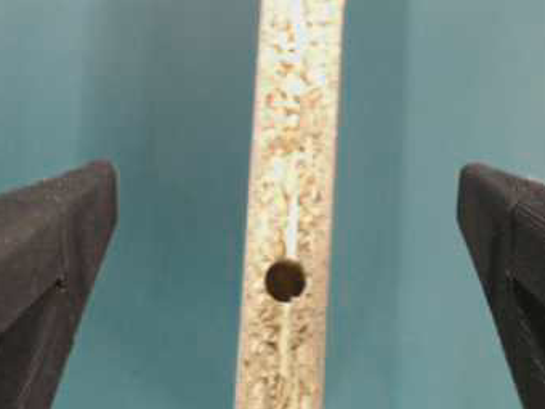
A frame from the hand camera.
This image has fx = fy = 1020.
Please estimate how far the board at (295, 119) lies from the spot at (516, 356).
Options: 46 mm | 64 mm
64 mm
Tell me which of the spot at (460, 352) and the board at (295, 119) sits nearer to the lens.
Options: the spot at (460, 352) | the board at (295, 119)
the board at (295, 119)
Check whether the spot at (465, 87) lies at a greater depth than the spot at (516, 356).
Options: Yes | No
Yes
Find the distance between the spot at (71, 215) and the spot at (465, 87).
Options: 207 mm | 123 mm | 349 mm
123 mm
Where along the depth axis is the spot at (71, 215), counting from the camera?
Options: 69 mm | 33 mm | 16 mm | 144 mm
144 mm
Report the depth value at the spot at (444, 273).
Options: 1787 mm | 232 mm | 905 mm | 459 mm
232 mm
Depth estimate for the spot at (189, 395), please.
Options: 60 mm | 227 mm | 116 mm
227 mm
